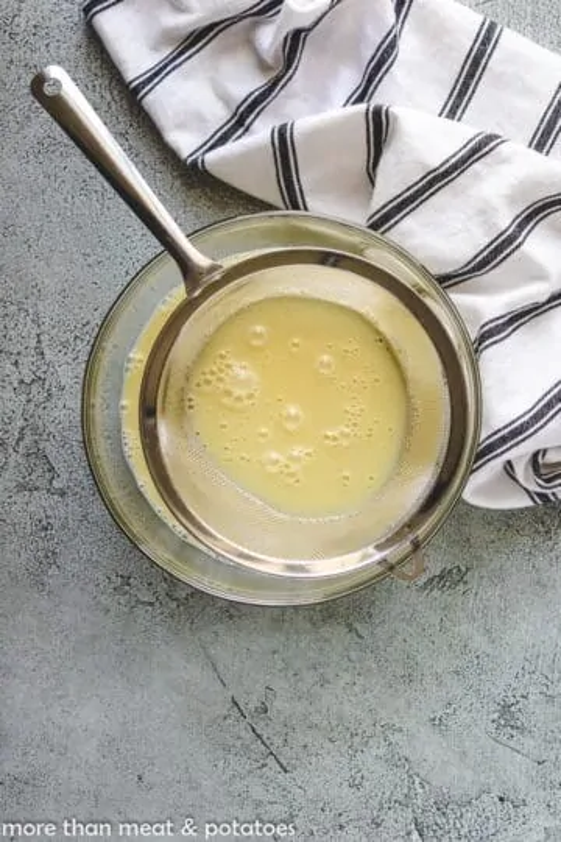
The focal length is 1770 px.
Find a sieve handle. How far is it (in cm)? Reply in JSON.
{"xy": [117, 169], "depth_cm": 95.2}
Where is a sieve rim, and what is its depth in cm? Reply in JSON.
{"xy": [438, 482], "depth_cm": 102.3}
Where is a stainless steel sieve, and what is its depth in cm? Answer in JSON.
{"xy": [242, 287], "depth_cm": 100.0}
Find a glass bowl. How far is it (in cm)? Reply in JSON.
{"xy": [148, 502], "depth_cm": 105.4}
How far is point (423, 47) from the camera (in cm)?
107.8
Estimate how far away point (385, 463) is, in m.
1.02
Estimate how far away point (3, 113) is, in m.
1.09
